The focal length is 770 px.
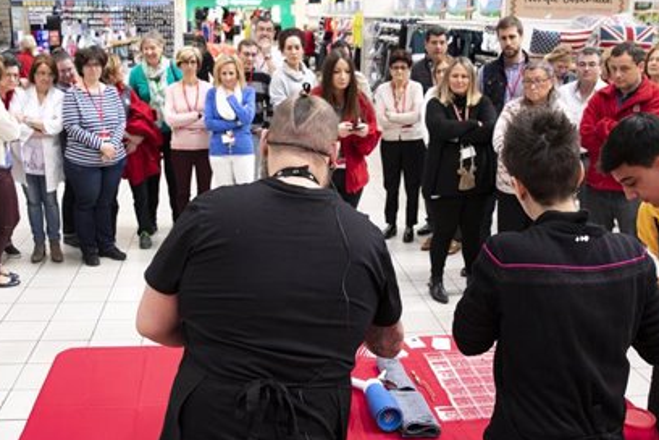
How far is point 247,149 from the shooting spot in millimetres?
6032

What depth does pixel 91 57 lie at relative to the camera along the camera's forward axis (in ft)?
18.6

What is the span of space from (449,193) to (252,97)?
5.94ft

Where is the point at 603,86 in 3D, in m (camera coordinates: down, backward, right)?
(-0.86, -5.04, 1.75)

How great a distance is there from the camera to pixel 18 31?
12348mm

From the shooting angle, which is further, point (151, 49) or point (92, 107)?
point (151, 49)

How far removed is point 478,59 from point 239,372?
864 centimetres

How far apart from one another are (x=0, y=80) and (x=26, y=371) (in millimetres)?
1999

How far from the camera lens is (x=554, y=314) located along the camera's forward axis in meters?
1.72

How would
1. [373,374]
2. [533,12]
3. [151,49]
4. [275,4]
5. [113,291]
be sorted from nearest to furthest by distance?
[373,374] → [113,291] → [151,49] → [533,12] → [275,4]

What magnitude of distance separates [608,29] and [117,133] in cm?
445

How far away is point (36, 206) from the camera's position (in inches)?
236

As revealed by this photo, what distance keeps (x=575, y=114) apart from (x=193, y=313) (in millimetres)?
4360

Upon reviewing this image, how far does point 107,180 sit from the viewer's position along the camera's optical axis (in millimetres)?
5932

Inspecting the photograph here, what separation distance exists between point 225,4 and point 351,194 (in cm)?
2068

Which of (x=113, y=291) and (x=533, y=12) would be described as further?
(x=533, y=12)

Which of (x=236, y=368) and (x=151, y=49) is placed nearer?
(x=236, y=368)

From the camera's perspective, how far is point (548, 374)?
5.76 ft

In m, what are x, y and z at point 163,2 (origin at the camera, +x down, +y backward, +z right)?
(-4.38, -15.49, -3.34)

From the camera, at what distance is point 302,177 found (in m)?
1.69

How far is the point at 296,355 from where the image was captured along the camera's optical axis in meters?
1.57

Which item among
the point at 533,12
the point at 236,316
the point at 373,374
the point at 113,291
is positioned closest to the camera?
the point at 236,316

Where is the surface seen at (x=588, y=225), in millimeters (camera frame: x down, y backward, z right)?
(13, -1785, 589)
